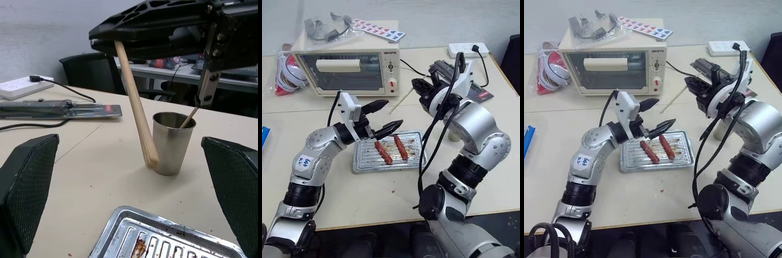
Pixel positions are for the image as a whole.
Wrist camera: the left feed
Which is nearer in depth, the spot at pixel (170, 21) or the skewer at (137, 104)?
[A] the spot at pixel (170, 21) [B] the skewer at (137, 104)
B
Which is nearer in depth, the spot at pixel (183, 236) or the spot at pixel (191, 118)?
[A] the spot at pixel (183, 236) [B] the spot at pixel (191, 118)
A
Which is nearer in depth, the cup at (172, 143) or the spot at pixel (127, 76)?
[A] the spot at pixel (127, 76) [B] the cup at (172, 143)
A
